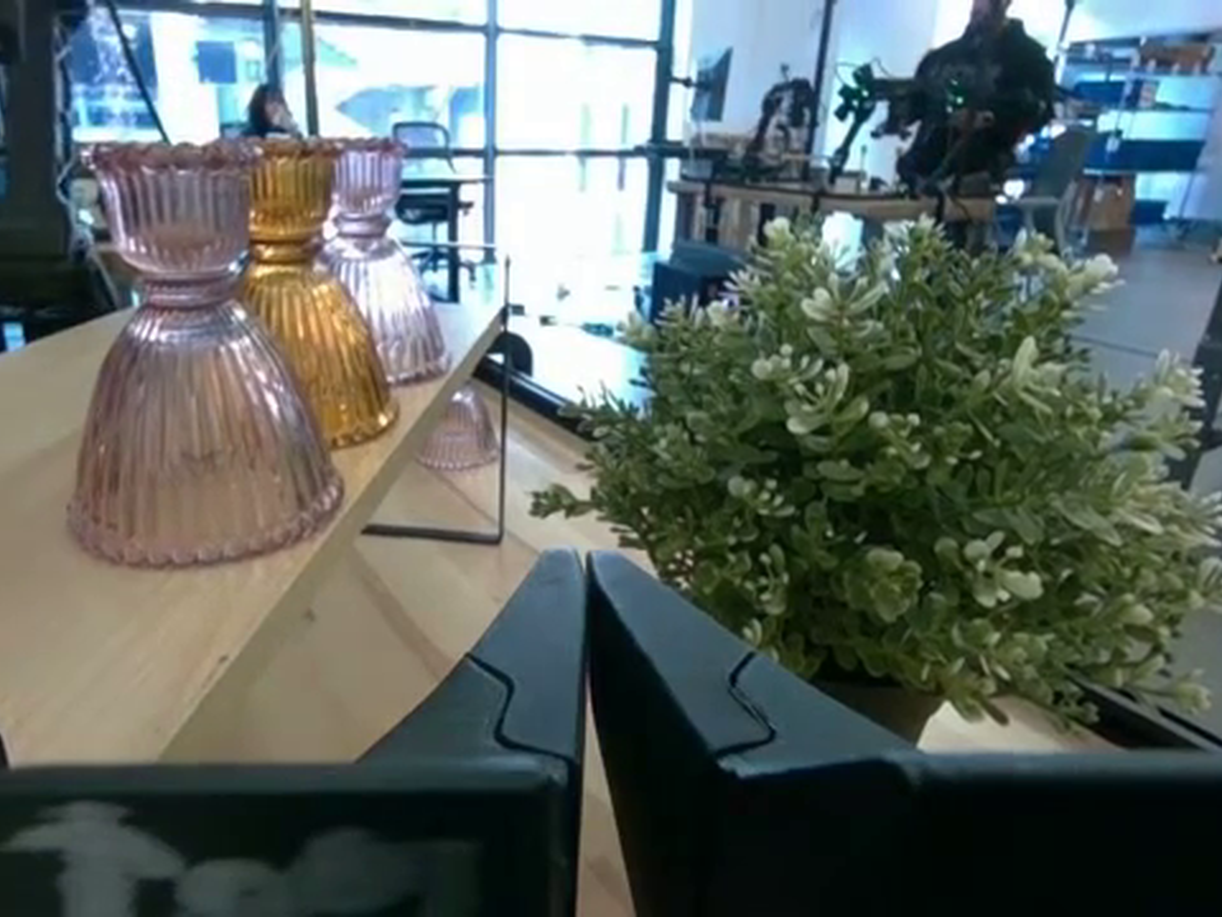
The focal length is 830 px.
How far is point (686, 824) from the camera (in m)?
0.069
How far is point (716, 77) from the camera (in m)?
3.535
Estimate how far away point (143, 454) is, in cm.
18.8
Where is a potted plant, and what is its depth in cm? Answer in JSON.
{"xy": [884, 480], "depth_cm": 21.3}
